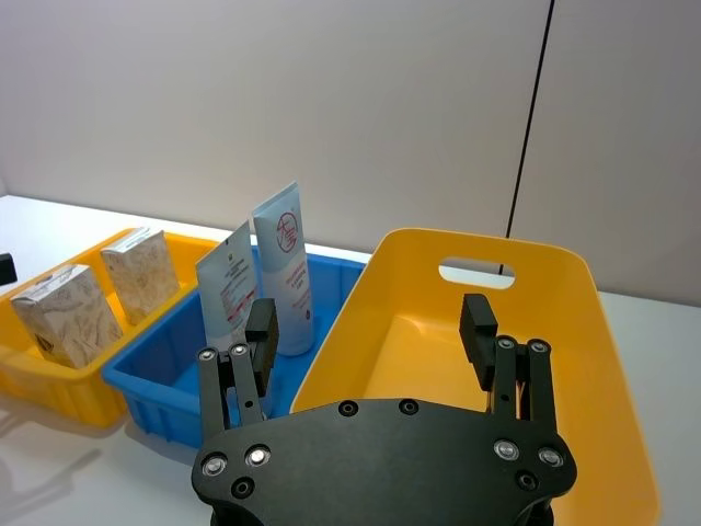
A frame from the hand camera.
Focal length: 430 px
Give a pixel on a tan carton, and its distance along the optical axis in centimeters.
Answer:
(141,273), 46.7 centimetres
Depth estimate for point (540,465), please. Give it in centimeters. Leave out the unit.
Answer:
10.4
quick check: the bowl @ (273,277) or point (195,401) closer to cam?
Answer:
not found
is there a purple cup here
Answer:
no
